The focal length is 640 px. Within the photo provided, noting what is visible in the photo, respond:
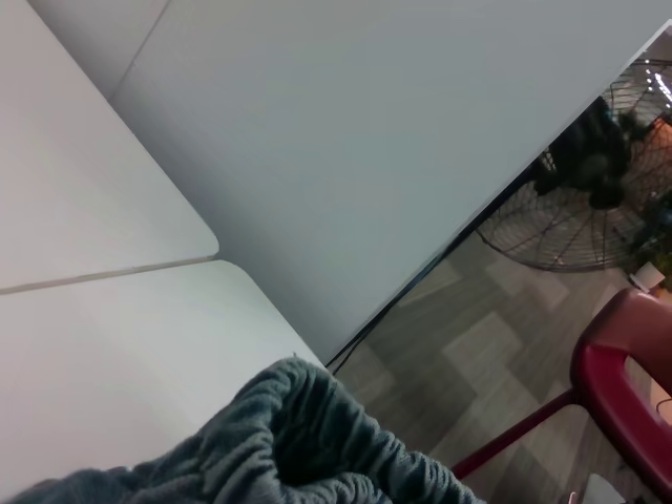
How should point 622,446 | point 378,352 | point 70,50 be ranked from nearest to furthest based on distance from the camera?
point 70,50 → point 622,446 → point 378,352

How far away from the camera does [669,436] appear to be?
1153 millimetres

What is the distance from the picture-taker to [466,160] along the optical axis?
0.542 metres

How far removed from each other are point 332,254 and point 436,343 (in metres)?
1.786

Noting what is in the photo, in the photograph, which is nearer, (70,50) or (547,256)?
(70,50)

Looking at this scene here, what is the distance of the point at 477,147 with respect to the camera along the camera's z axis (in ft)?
1.759

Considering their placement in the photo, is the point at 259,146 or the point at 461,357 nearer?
the point at 259,146

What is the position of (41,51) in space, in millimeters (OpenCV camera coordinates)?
(-300, -215, 677)

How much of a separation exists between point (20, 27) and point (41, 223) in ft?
1.020

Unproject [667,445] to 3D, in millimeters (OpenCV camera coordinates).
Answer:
(584, 326, 1113)

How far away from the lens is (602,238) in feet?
15.236

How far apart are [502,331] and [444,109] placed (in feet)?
7.907

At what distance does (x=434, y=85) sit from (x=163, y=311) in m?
0.292

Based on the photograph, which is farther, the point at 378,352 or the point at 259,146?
the point at 378,352

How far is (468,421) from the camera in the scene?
208.8cm

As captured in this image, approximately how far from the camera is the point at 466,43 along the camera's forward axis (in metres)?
0.529

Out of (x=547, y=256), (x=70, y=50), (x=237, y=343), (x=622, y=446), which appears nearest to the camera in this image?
(x=237, y=343)

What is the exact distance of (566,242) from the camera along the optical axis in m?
4.405

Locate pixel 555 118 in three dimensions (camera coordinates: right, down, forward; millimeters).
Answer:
(178, -109, 506)

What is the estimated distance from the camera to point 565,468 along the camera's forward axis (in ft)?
7.630

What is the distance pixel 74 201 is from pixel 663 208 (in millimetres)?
4826

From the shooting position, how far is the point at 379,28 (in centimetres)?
56.2

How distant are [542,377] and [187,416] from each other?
2.531m
